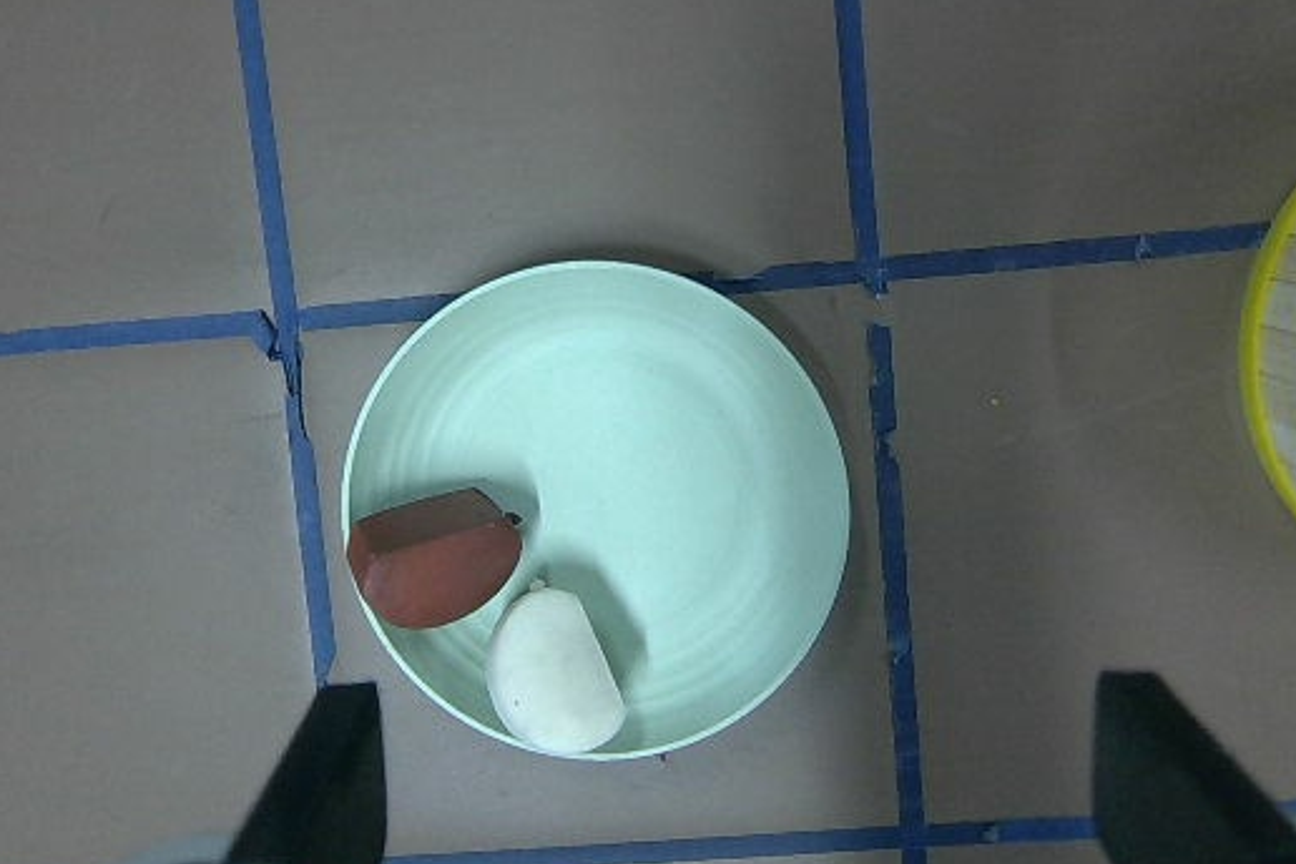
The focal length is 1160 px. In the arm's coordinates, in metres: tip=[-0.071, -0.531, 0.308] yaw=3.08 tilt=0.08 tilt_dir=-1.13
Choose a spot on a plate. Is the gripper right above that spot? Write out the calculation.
Plate: pixel (659, 440)
Where the gripper would land: (708, 403)
Error right in the image ≈ -0.020 m
Error up in the image ≈ -0.016 m
Image right, in the arm's axes = (cos(yaw), sin(yaw)) = (cos(3.08), sin(3.08)) = (-0.998, 0.062)
Image up, in the arm's axes = (-sin(yaw), cos(yaw)) = (-0.062, -0.998)
Move = error right × image right + error up × image up = -0.020 × (-0.998, 0.062) + (-0.016) × (-0.062, -0.998) = (0.021, 0.015) m
New position = tip + move = (-0.071, -0.531) + (0.021, 0.015) = (-0.050, -0.516) m
Distance to move = √(0.021² + 0.015²) = 0.026 m
Lined up (within 0.02 m)? 0.026 ≥ 0.02, so no
